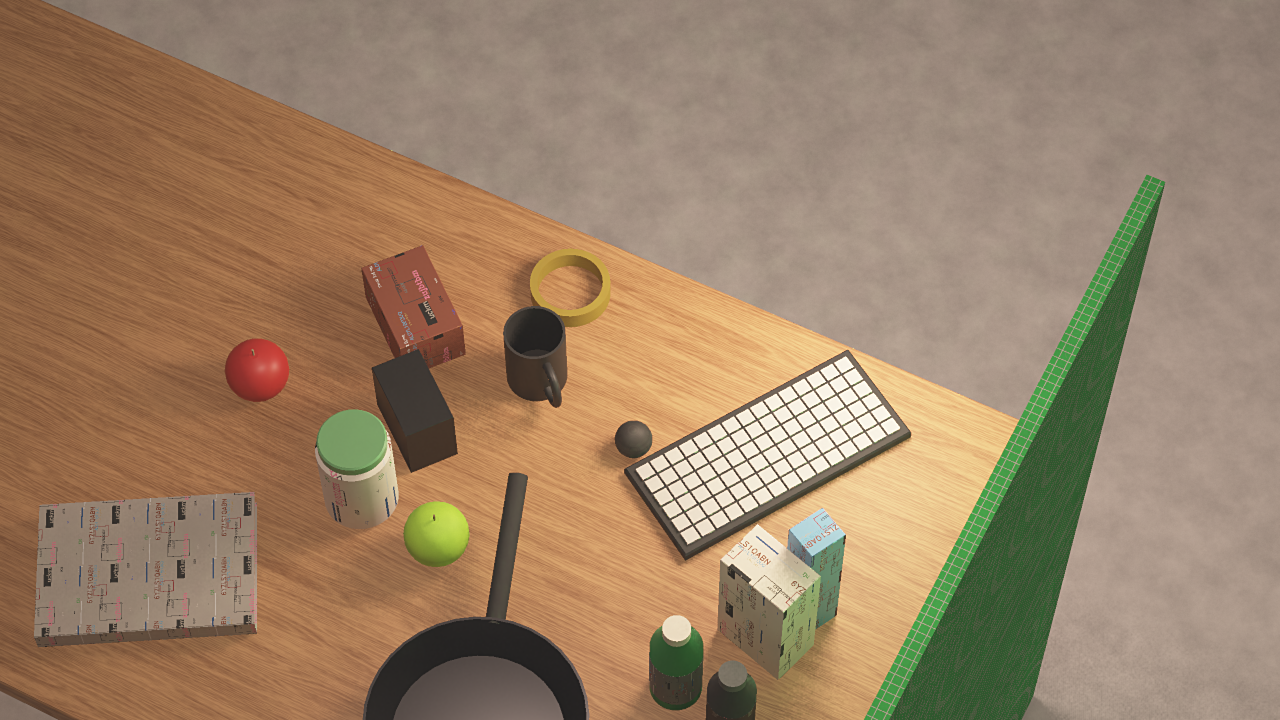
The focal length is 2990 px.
Q1. For this image, determine the depth of the box near column 415, row 410. (in centimetres) Tell me briefly.
A1. 332 cm, roughly.

Q2. Depth-wise, the surface at column 64, row 594 or the surface at column 1197, row 573: which comes first? Tell me briefly.
A2. Looks like the surface at column 64, row 594.

Q3. What's the depth of the book near column 146, row 569 in this frame (centimetres)? Tell me briefly.
A3. Depth: 328 cm.

Q4. Checking: how far is the bottle near column 731, row 693 from my camera right now (centimetres)? Tell me briefly.
A4. Around 310 cm.

